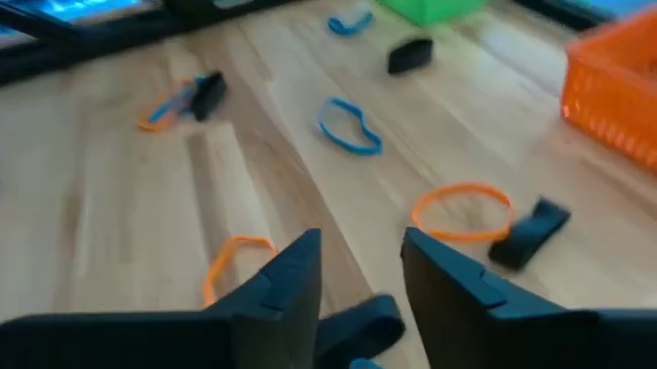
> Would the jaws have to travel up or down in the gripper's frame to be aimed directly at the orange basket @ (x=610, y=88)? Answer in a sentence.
For pointing at the orange basket @ (x=610, y=88), the required vertical shift in the tool frame is up.
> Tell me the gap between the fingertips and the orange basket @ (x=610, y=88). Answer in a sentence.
The orange basket @ (x=610, y=88) lies roughly 0.221 m from the fingertips.
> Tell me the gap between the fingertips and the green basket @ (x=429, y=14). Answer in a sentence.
The green basket @ (x=429, y=14) lies roughly 0.350 m from the fingertips.
